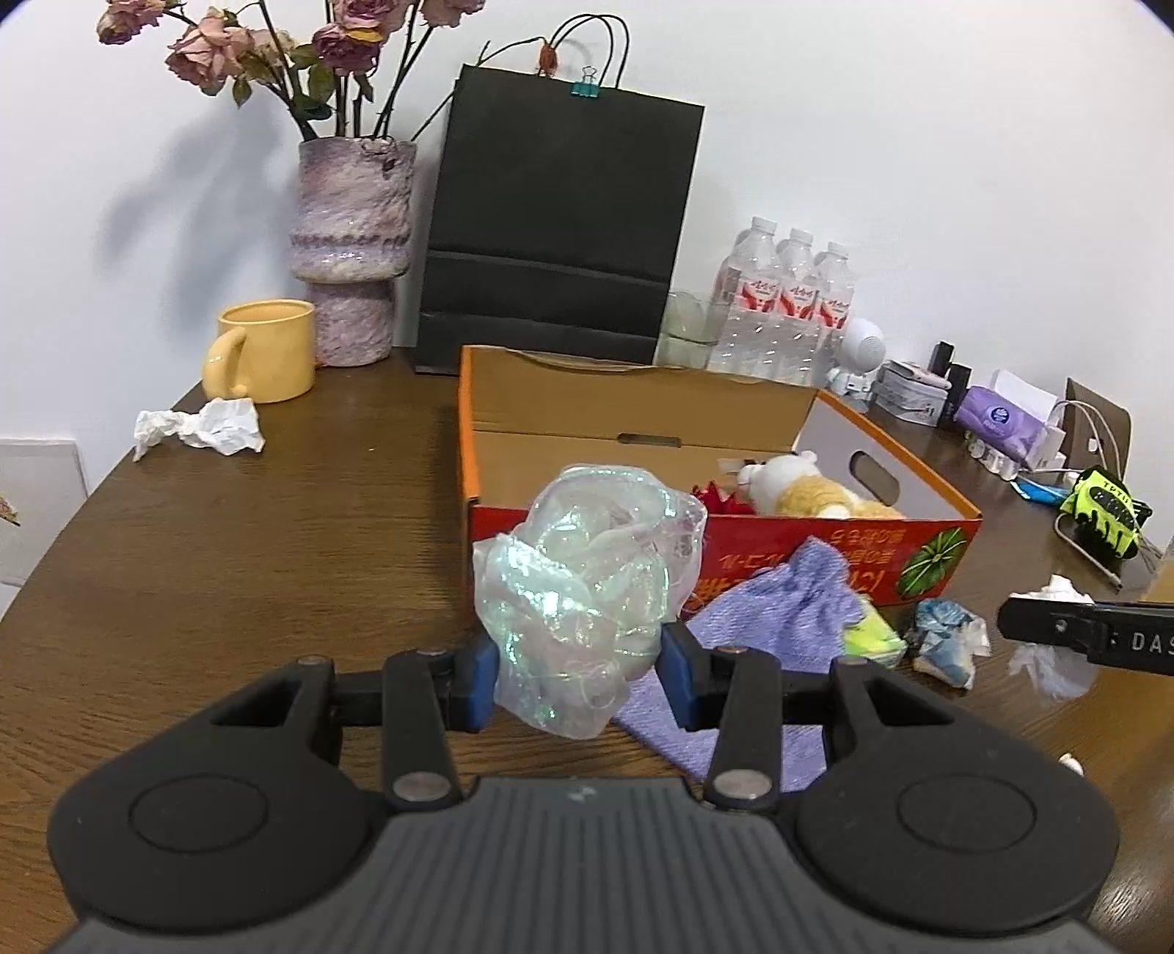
From where this photo was taken, how far away is the black paper bag near (560, 194)?
487 millimetres
Measure the width of the iridescent plastic bag near (577, 591) from the image.
49 millimetres
How long is the iridescent plastic bag near (577, 591) physically?
70 millimetres
